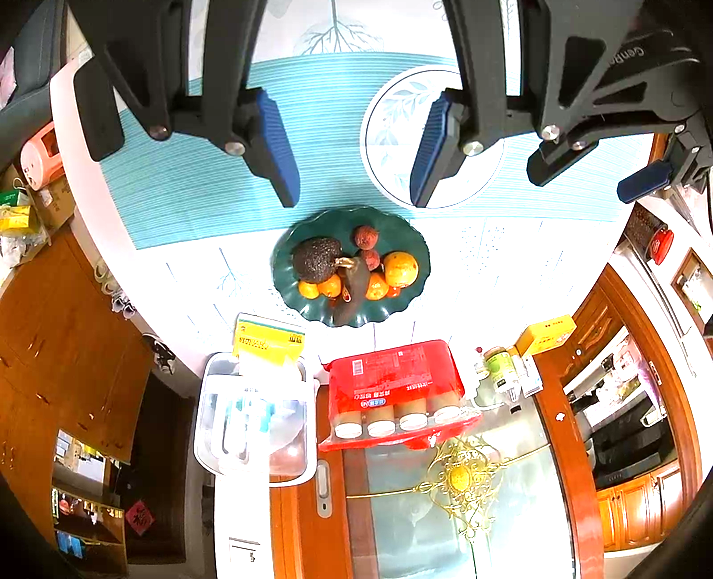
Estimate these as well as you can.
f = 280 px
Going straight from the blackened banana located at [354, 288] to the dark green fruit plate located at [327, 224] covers 10 cm.
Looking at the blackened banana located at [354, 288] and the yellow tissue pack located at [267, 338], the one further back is the yellow tissue pack.
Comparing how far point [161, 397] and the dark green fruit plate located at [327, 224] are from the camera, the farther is point [161, 397].
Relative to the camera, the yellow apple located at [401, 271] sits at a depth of 38 cm.
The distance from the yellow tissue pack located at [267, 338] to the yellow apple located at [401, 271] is 27 cm.
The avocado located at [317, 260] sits 35 cm from the camera.
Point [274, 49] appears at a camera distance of 21 cm.
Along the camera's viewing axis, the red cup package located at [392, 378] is 54 cm out.
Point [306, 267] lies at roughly 35 cm from the camera.
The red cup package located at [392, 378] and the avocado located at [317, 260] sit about 33 cm from each other.
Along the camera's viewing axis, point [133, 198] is 30 cm out.
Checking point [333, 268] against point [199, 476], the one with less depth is point [333, 268].
